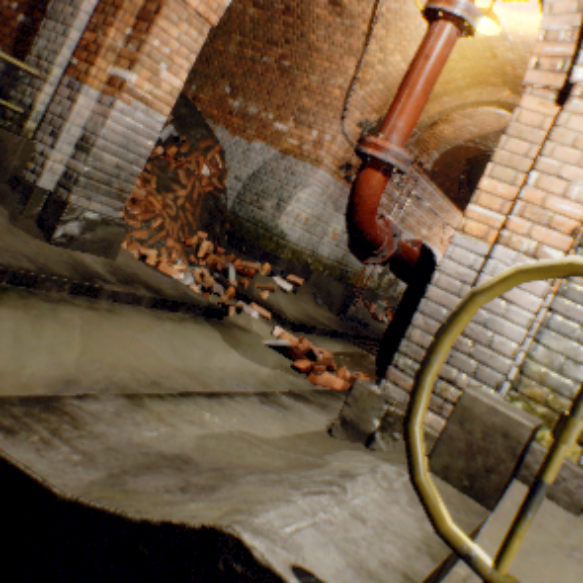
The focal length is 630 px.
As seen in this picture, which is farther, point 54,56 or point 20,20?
point 20,20

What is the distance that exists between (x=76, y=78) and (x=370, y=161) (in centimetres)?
306

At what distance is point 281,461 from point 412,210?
38.7 ft

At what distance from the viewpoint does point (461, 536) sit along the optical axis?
1590mm

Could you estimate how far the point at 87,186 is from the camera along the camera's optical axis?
5.56 meters

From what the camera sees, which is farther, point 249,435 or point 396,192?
point 396,192

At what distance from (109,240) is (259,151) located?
5272 mm

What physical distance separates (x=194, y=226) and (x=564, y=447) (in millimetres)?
8681

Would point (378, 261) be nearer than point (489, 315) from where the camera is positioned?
No

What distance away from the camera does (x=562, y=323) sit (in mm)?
3451

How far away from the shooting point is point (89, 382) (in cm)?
365

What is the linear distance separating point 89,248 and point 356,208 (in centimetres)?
287

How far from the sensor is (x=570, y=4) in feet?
12.4

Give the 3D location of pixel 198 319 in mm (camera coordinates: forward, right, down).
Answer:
(6427, -962, 251)

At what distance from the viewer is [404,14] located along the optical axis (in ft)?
28.1

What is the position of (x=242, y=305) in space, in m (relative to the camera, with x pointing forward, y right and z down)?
(7.86, -0.64, 0.13)

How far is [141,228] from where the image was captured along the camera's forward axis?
27.4ft

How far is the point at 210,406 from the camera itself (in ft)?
12.1

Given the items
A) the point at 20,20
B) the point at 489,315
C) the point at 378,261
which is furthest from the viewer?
the point at 20,20

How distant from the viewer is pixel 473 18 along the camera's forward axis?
12.7ft

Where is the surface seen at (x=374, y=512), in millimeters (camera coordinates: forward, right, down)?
(2371, 282, 767)

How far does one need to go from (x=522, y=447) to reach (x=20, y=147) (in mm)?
4665

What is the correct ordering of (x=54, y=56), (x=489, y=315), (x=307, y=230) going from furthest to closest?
(x=307, y=230) > (x=54, y=56) > (x=489, y=315)
